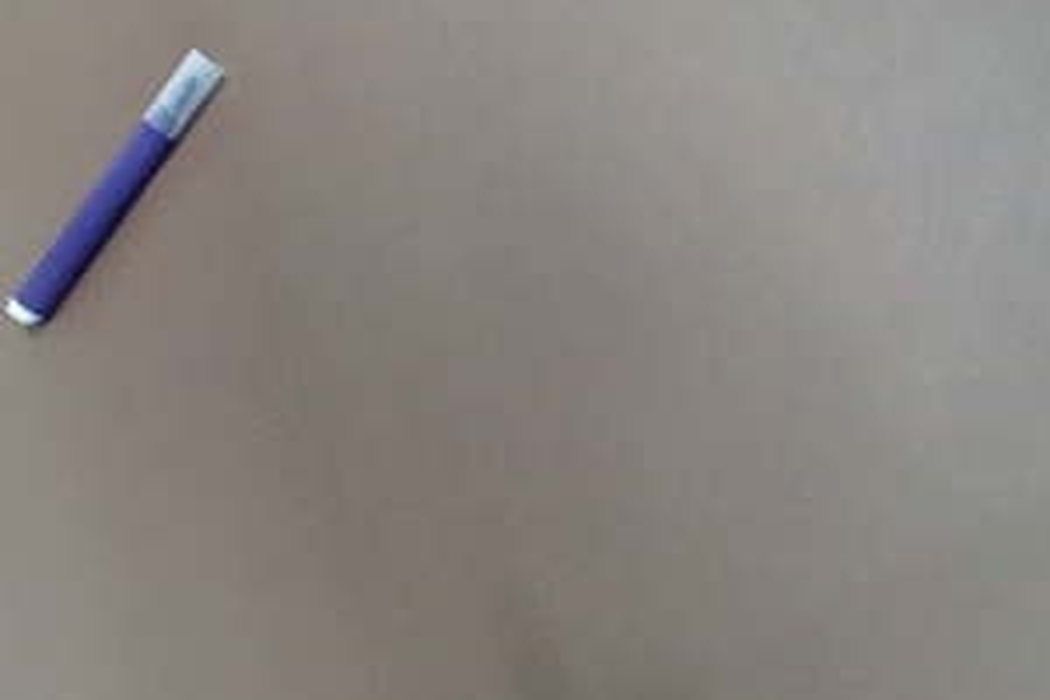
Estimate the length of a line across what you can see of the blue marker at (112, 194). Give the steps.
True size ≈ 13.1 cm
Edge pixels: (21, 320), (212, 60)
Apparent size = √((212 - 21)² + (320 - 60)²) = 323 px
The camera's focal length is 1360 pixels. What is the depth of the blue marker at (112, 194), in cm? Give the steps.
Depth = focal length × true size / apparent size = 1360 × 13.1 / 323 = 55.2 cm
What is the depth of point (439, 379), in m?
0.443
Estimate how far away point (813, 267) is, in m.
0.388
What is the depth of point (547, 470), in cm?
41.1
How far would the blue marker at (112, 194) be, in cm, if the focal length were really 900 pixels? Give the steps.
Depth = focal length × true size / apparent size = 900 × 13.1 / 323 = 36.5 cm
